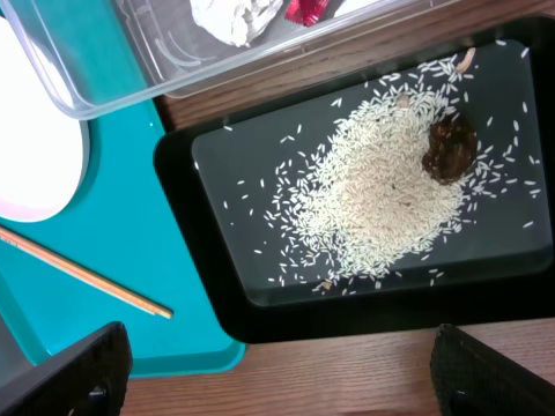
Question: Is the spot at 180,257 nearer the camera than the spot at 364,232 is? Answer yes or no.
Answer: no

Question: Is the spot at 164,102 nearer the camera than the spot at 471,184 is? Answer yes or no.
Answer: no

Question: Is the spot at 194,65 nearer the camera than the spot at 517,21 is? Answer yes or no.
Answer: no

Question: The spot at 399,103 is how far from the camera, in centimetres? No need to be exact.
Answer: around 26 cm

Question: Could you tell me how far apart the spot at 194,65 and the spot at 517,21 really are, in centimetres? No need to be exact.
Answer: around 21 cm

